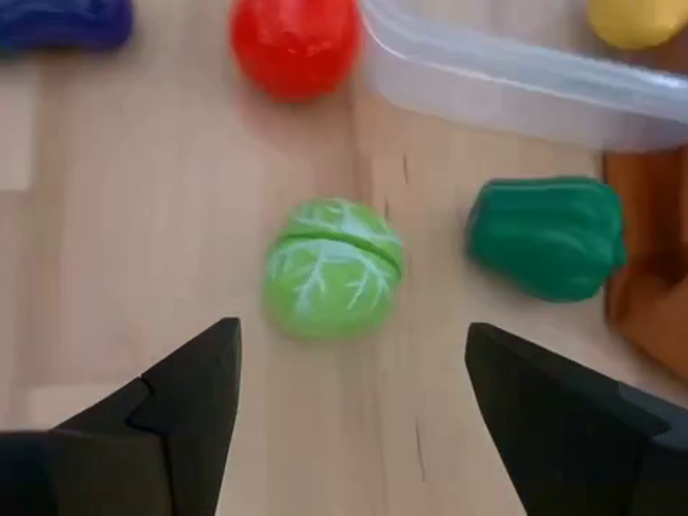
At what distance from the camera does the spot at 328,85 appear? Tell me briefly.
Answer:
About 7.5 inches from the camera.
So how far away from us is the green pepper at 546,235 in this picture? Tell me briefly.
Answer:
Depth: 6.9 inches.
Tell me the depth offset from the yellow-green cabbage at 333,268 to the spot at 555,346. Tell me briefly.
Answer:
Estimated 2.0 inches.
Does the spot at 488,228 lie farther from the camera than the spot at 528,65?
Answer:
yes
